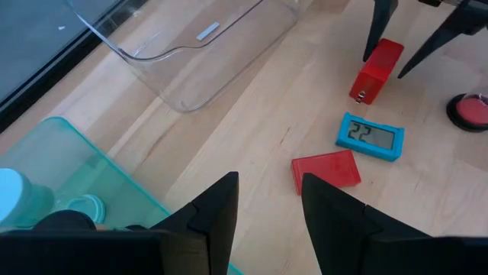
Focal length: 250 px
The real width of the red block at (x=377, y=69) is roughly one inch.
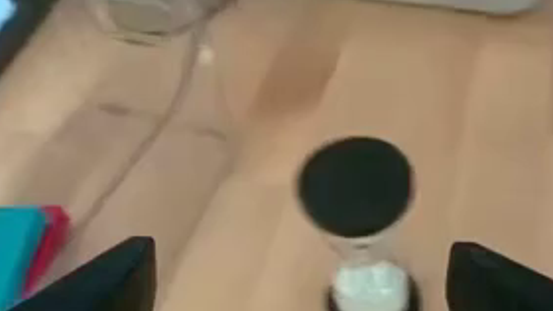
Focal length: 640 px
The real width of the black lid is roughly two inches.
